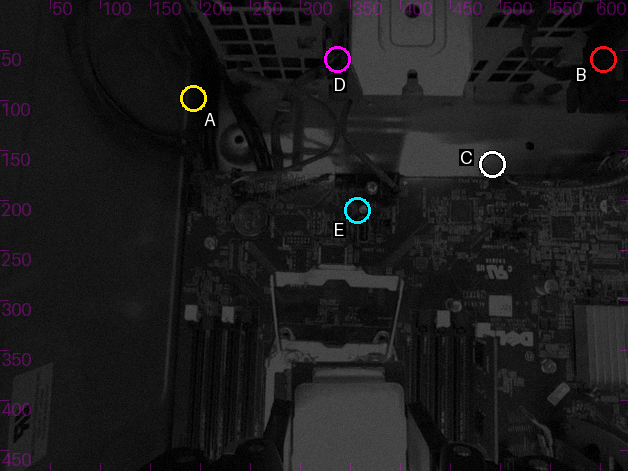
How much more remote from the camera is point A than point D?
6.3 cm.

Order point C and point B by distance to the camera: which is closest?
Point B.

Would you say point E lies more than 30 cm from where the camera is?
No.

